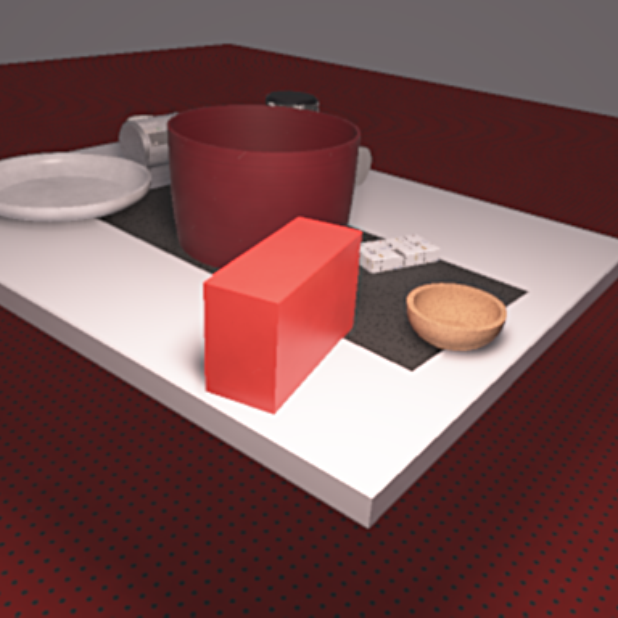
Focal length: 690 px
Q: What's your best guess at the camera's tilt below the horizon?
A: about 28°
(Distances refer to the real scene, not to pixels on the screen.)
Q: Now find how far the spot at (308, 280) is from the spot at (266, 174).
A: about 7.3 inches
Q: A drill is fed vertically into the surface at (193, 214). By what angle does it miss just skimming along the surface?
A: about 4°
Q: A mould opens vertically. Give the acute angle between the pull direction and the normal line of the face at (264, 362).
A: about 90°
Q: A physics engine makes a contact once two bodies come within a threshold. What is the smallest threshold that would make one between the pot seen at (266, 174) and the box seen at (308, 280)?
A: about 2.8 inches
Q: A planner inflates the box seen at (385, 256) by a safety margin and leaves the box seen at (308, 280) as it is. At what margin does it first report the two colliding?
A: about 4.4 inches
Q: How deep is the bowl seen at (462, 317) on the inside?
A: about 1.1 inches
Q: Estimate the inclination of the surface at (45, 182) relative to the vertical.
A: about 88°
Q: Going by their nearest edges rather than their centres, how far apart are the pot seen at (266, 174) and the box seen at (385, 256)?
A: about 0.4 inches
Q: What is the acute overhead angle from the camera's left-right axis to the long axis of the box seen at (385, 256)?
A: about 28°
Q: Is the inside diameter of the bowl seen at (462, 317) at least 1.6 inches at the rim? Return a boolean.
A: true
